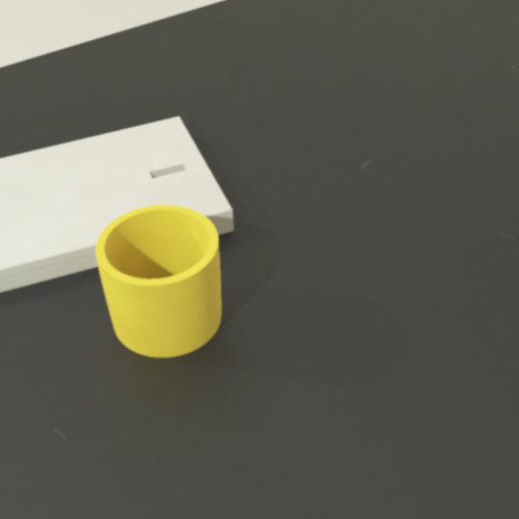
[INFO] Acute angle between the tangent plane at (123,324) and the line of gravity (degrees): 2
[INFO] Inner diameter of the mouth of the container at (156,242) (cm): 4
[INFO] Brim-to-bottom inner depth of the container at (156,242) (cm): 4
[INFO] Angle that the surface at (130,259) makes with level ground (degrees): 88
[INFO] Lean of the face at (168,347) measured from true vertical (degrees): 3
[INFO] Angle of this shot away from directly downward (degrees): 48
